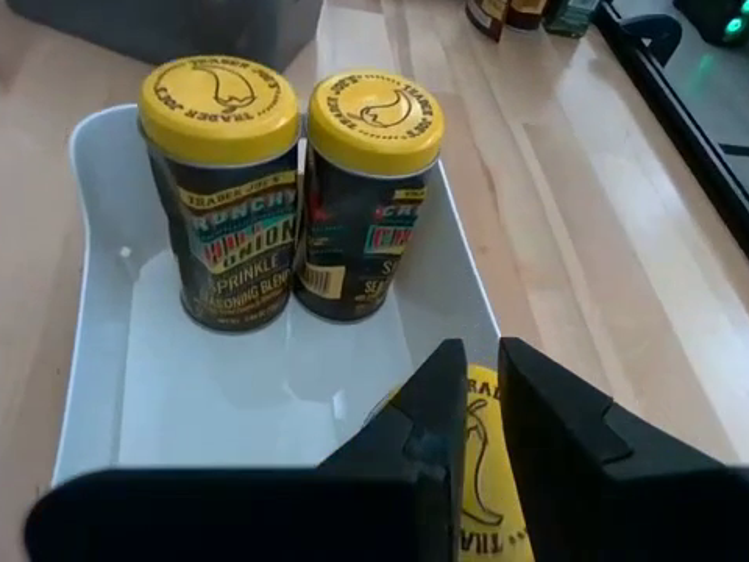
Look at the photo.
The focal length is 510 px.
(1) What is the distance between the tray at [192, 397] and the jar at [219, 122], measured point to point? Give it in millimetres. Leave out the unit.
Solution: 120
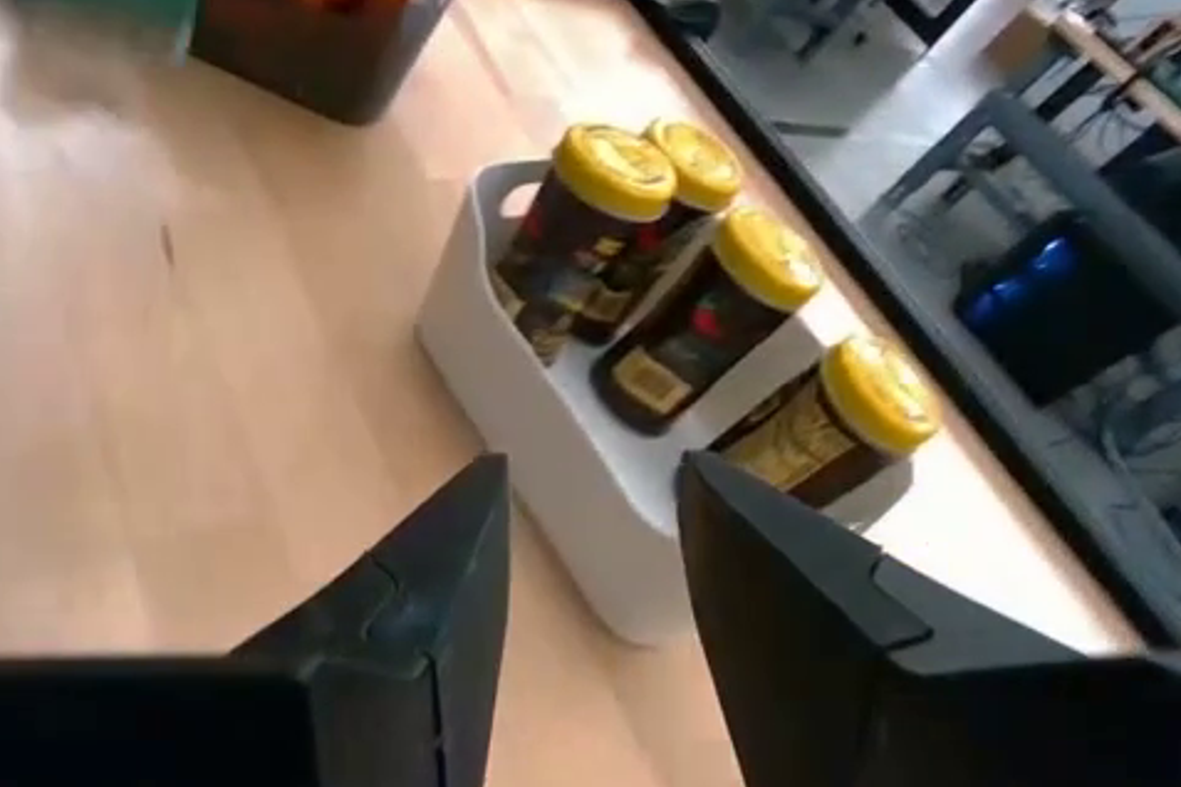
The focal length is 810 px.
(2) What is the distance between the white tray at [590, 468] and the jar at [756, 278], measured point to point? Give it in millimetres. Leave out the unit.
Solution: 100
